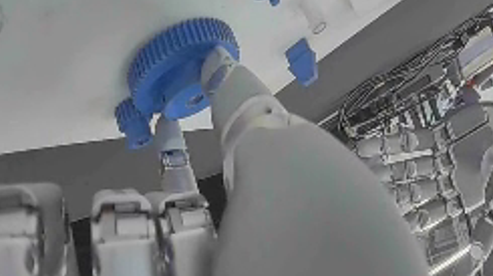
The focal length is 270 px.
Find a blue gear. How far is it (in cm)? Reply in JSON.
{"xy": [163, 75], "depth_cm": 12.2}
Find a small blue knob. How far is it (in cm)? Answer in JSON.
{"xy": [300, 59], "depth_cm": 18.3}
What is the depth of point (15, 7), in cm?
6.1
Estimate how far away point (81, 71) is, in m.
0.10
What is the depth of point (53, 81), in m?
0.10
